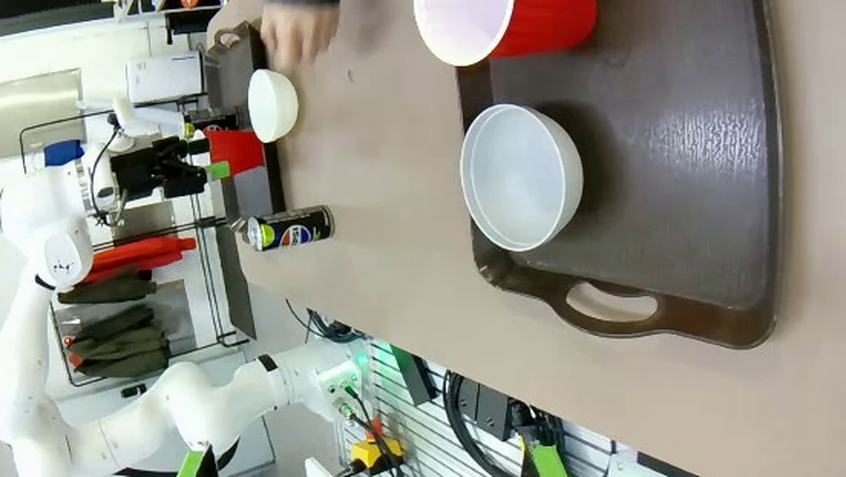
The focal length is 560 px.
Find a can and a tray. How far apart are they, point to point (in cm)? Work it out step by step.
Can: pixel (285, 229), depth: about 76.6 cm
Tray: pixel (667, 101), depth: about 32.1 cm
Gap in the image plane: about 31.3 cm
Depth gap = 76.6 - 32.1 = 44.5 cm
Distance = sqrt(gap in the image plane^2 + depth gap^2) = sqrt(31.3^2 + 44.5^2) = 54.4 cm
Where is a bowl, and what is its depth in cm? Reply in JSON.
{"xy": [520, 160], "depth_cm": 44.8}
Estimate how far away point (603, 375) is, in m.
0.440
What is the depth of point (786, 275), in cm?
27.7
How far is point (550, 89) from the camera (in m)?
0.406
